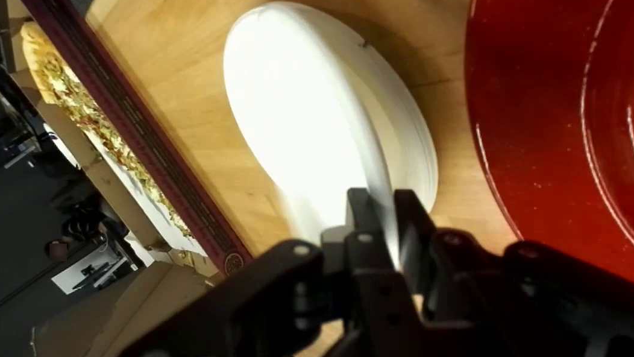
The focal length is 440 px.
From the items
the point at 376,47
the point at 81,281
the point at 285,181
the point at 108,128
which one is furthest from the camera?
the point at 81,281

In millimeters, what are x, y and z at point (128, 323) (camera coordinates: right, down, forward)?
(-372, 285, 863)

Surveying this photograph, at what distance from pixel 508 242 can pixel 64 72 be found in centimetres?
59.8

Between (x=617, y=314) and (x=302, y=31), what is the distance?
0.14m

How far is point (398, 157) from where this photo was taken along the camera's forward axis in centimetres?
19.4

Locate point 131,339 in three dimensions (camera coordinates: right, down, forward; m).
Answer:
(-0.336, 0.292, 0.798)

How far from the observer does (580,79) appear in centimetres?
13.7

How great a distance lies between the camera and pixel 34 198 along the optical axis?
4239mm

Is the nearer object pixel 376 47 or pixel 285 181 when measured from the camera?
pixel 376 47

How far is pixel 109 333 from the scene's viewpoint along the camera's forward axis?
863mm

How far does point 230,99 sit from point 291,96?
0.170 ft

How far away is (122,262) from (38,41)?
3.97 m

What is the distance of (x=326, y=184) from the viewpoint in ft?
0.84

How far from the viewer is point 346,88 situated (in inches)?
6.15

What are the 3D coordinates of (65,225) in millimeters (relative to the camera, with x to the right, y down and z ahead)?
(-2362, 444, 4090)

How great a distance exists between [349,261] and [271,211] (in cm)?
30.6

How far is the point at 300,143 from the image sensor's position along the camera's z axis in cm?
25.6

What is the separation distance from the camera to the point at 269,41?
0.22m

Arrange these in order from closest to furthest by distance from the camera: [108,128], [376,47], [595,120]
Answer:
[595,120], [376,47], [108,128]

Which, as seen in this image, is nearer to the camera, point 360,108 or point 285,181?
point 360,108

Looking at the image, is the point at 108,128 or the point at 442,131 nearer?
the point at 442,131

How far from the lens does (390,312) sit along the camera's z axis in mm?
90

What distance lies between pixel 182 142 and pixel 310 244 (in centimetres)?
39.1
